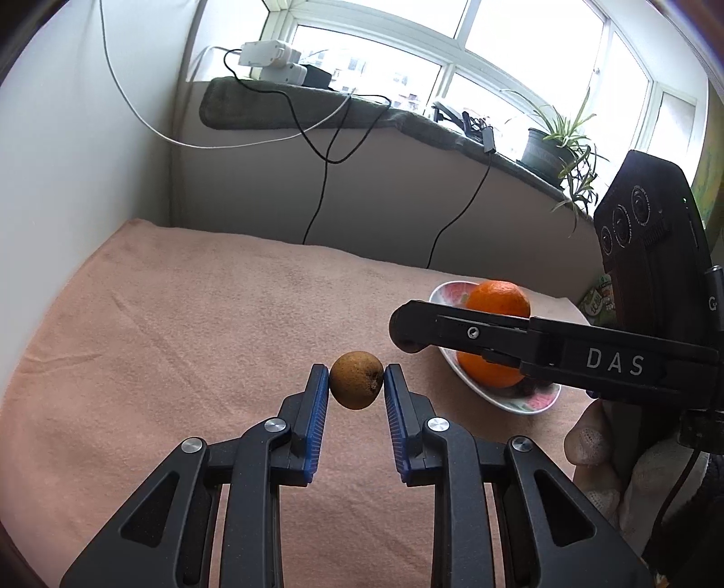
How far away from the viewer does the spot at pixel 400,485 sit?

15.6 cm.

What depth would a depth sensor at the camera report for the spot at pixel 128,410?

Its depth is about 13.2 cm.

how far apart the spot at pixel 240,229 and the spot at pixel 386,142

Around 28.6 cm, point to point.

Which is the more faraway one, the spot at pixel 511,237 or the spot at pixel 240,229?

It would be the spot at pixel 511,237.

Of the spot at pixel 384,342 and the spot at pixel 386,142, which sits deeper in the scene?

It's the spot at pixel 386,142.

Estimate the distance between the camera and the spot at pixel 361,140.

That's 36.7 cm.

